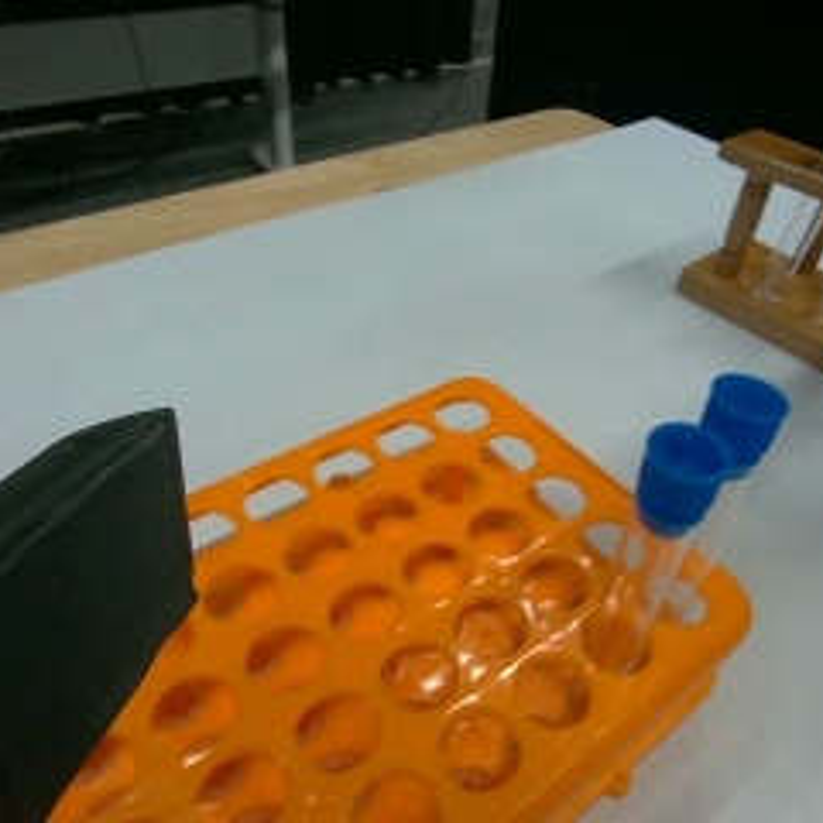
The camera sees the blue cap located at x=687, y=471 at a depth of 143 millimetres.
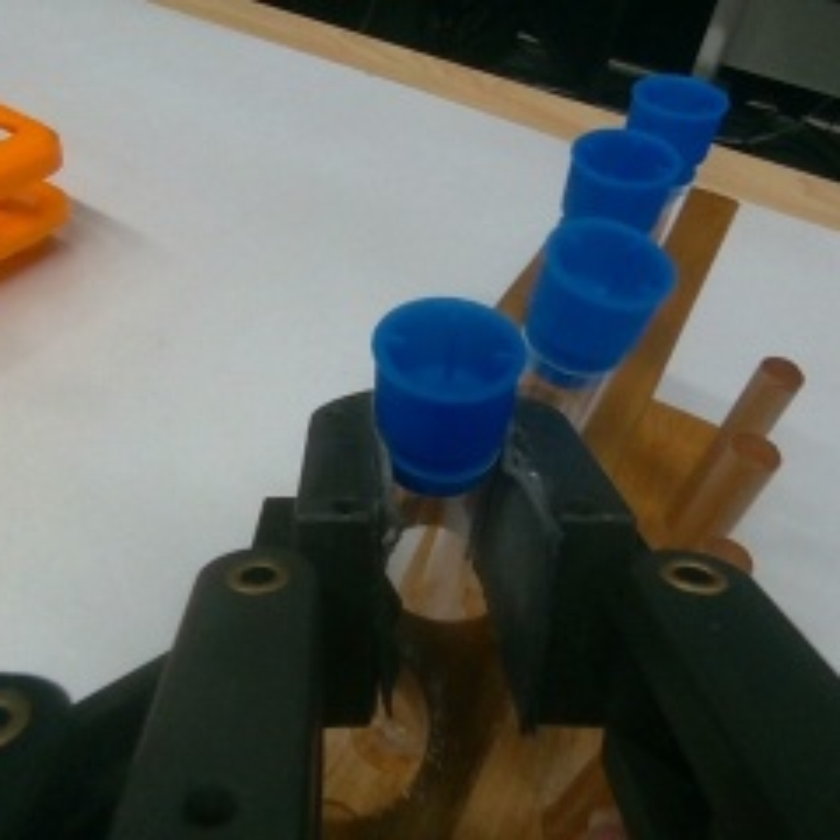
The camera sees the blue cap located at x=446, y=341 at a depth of 79 millimetres.
